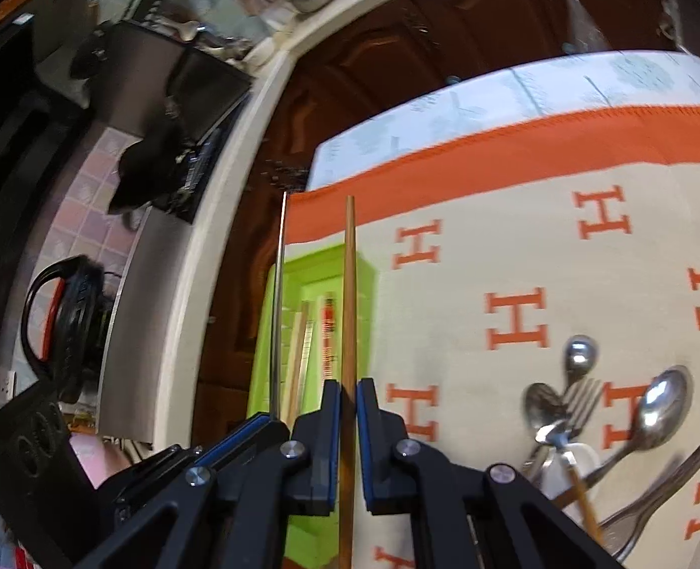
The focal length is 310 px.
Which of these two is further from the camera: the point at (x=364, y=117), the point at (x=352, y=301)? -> the point at (x=364, y=117)
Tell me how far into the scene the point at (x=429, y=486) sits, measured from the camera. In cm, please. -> 6.1 cm
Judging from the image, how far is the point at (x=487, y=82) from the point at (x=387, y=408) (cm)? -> 39.8 cm
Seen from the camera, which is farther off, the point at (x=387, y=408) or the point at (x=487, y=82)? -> the point at (x=487, y=82)
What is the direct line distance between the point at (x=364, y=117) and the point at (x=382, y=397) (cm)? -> 87.8 cm
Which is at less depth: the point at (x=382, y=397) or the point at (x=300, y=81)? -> the point at (x=382, y=397)
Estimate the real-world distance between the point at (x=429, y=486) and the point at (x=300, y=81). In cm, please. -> 87.2 cm
